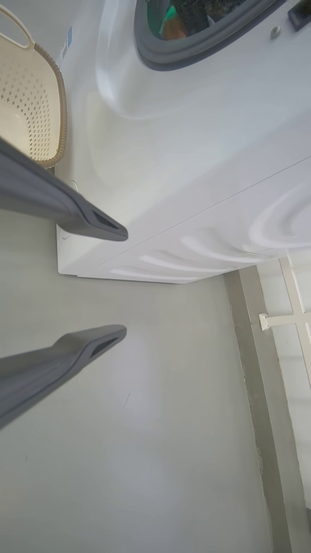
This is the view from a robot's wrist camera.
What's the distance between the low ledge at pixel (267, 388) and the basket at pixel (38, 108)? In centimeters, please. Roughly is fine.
87
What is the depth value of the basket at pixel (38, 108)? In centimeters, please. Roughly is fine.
35
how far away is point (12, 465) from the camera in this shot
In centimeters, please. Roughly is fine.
26
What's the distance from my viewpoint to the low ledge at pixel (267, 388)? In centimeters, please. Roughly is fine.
63
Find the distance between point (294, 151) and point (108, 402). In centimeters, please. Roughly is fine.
42
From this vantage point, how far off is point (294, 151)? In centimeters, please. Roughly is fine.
14
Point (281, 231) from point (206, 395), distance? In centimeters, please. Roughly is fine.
44
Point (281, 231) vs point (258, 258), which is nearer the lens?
point (281, 231)
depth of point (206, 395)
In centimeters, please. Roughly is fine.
53
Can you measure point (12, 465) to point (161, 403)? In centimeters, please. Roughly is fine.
27
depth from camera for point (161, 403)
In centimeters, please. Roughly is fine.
44
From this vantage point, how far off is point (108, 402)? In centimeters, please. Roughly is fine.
36
